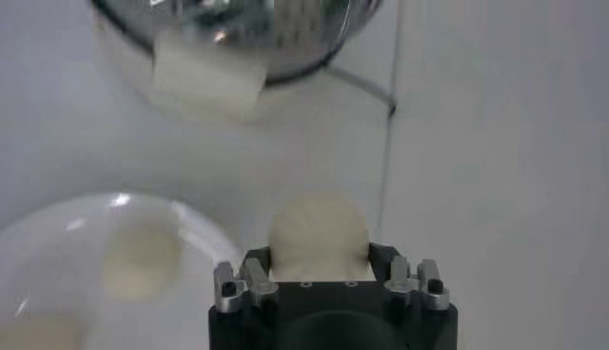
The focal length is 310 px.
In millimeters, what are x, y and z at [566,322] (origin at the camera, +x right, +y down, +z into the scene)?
(473, 259, 566)

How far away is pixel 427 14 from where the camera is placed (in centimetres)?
53.3

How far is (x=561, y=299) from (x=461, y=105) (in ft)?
1.322

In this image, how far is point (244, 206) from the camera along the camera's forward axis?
0.410 m

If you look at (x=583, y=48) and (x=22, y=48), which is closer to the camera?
(x=22, y=48)

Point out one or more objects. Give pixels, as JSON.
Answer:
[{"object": "steamer", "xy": [238, 38]}]

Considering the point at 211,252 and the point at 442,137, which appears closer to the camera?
the point at 211,252

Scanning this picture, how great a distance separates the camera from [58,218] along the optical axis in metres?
0.326

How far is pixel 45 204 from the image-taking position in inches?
12.89

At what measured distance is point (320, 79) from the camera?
475mm

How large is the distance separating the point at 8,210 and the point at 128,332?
0.580ft

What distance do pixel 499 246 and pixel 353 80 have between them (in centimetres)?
36.6

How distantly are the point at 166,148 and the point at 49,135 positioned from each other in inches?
4.63

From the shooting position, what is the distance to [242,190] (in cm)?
41.2

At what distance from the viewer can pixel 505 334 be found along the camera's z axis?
1.641 feet

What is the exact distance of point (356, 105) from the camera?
49.6cm

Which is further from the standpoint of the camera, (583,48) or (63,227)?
(583,48)

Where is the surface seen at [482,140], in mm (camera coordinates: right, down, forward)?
(301, -69, 534)
